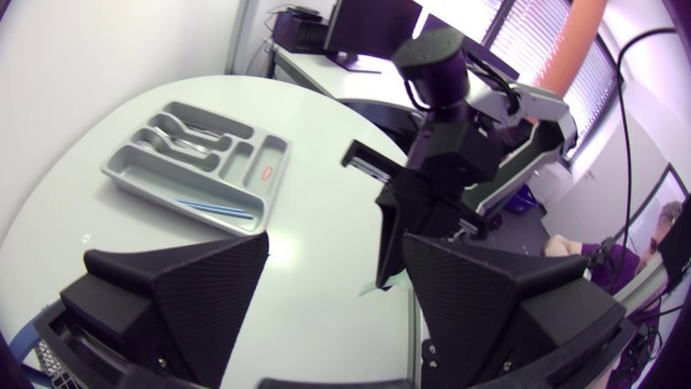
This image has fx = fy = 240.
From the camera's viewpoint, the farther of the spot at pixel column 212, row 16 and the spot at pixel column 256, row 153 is the spot at pixel column 212, row 16.
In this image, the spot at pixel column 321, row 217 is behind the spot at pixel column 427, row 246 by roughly 41 centimetres.
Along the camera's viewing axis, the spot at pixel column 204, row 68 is 96 centimetres out.
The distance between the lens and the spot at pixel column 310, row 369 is 28 centimetres.
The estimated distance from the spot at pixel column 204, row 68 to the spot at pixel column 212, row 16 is 26 centimetres.
